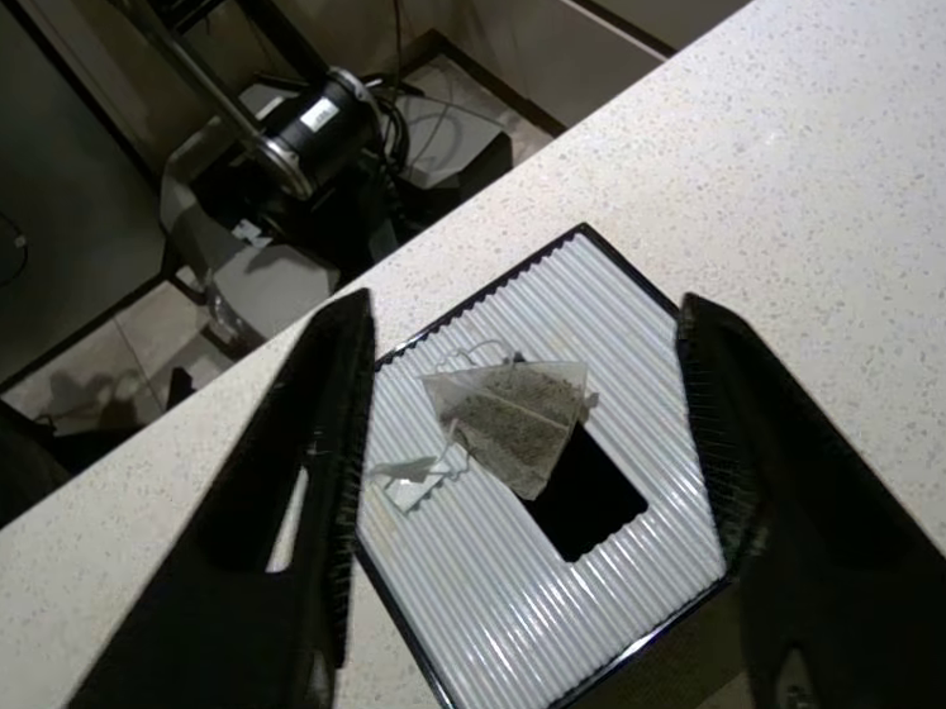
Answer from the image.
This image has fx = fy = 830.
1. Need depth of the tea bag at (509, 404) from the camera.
~25.9 centimeters
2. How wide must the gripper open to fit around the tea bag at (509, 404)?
~4.2 centimeters
